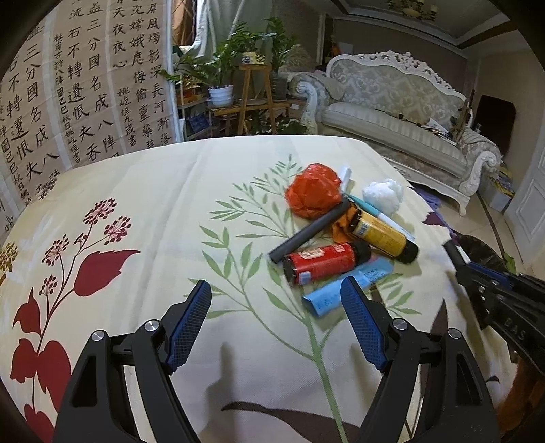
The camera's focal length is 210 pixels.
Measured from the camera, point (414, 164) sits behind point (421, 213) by 108.0 centimeters.
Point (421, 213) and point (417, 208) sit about 1.2 centimeters from each other.
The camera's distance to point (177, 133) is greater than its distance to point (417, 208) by 76.1 centimeters.
